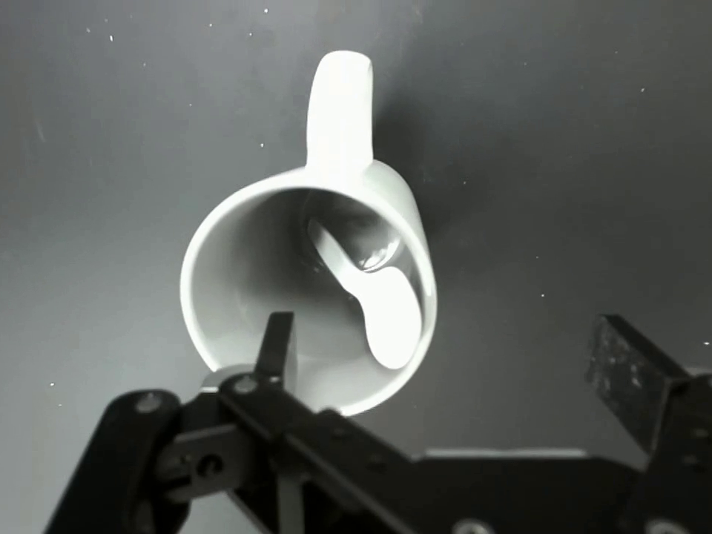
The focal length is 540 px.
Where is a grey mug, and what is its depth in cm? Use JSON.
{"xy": [324, 330], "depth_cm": 24.3}
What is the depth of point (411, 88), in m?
0.272
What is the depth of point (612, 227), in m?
0.279
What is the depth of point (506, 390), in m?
0.318
